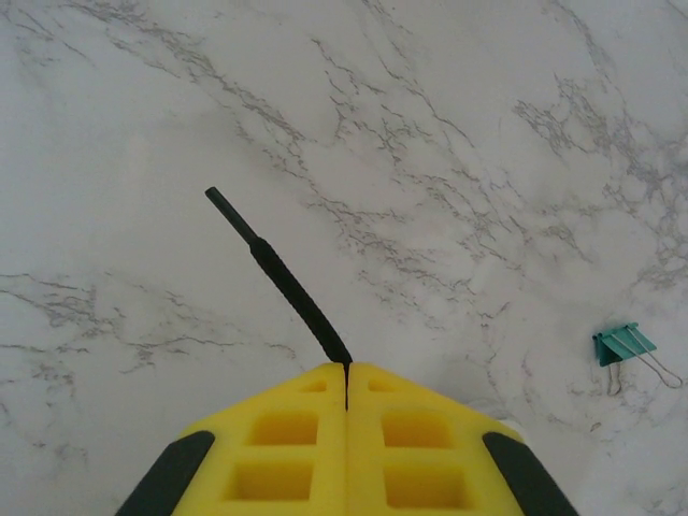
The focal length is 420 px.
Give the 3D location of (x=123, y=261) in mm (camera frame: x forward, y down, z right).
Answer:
(181, 2, -95)

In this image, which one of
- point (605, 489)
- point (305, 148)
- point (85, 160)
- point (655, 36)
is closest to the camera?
point (85, 160)

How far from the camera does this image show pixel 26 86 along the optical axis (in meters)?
0.165

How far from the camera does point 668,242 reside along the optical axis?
393 mm

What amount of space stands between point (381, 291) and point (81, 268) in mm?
149

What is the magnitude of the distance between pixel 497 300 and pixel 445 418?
0.770 feet

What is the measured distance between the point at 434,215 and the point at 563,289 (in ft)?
0.449

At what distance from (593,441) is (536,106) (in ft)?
0.884

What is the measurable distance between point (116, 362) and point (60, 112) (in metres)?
0.107

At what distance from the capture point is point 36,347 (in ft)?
0.546

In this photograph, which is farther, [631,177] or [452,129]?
[631,177]

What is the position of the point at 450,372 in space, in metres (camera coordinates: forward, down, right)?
(0.268, 0.074, 0.069)

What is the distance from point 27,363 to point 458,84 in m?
0.272

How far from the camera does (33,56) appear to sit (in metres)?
0.166

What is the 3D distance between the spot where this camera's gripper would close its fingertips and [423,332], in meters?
0.169

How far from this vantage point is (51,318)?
16.9cm

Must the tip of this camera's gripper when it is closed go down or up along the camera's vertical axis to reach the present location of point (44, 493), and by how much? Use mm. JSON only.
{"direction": "down", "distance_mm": 66}

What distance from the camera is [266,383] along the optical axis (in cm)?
21.1

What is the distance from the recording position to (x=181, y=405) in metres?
0.192

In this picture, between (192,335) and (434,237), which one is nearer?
(192,335)

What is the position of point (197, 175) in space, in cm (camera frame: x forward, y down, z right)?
(19.5, -3.7, -6.8)

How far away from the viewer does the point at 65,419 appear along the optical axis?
0.171 meters

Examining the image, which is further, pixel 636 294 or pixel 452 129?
pixel 636 294

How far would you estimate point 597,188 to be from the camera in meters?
0.340

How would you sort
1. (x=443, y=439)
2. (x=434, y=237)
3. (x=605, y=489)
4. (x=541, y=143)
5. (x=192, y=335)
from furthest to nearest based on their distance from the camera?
(x=605, y=489)
(x=541, y=143)
(x=434, y=237)
(x=192, y=335)
(x=443, y=439)

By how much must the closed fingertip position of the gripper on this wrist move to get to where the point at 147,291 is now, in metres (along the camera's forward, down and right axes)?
(0.090, -0.014, -0.087)

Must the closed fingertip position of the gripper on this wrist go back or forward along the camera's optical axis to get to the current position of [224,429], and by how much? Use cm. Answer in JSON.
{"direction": "back", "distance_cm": 2.9}
